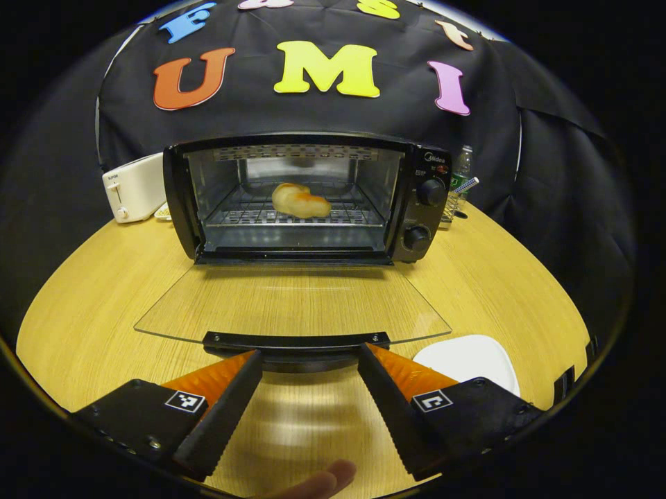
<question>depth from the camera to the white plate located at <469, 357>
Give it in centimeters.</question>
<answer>roughly 17.0 cm</answer>
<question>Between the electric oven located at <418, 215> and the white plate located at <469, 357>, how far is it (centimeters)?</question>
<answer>roughly 18.9 cm</answer>
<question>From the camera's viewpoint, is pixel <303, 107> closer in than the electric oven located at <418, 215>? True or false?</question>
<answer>false</answer>
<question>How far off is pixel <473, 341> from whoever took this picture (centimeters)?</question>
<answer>roughly 18.4 cm</answer>
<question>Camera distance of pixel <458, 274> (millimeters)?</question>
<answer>roughly 300 mm</answer>
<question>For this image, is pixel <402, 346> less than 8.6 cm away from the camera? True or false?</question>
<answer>false</answer>
